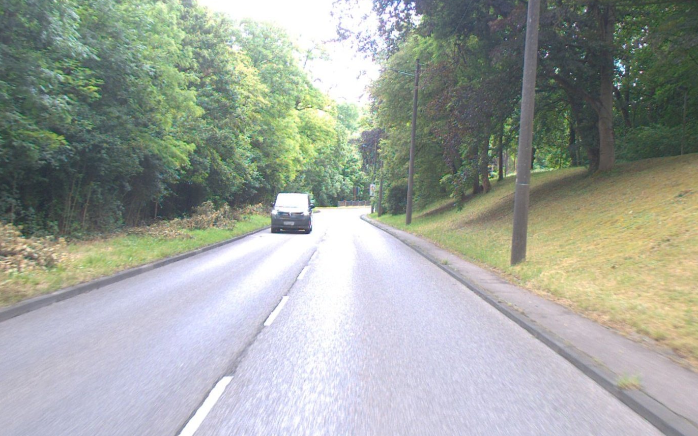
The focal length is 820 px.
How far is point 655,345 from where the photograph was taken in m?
8.56

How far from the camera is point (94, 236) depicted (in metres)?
24.4

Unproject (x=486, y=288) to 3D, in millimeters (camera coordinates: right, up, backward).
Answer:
(2451, -1203, -14606)

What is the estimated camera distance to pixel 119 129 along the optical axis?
77.3 feet

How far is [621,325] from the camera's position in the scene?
10181 mm

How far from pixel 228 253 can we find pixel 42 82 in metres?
6.85

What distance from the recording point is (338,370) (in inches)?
298

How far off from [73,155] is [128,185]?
5.67 metres

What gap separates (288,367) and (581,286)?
23.2ft

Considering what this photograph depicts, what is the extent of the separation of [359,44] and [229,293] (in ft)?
71.9

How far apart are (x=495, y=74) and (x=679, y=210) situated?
17.1 meters

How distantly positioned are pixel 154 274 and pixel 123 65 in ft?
27.5

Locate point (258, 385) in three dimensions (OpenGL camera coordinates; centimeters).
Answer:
(-75, -133, -690)

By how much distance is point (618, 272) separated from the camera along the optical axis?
14151mm

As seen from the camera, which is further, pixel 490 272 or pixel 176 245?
pixel 176 245

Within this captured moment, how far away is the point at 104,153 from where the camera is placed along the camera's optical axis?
2229cm

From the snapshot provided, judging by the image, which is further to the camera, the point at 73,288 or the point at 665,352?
the point at 73,288

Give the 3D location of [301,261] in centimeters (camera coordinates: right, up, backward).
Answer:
(-120, -107, -2127)

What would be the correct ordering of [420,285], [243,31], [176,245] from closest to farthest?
1. [420,285]
2. [176,245]
3. [243,31]

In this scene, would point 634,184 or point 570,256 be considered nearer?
point 570,256

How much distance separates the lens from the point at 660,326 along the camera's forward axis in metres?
9.39

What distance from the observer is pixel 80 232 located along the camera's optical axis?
76.6 feet

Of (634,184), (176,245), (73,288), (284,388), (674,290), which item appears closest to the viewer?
(284,388)
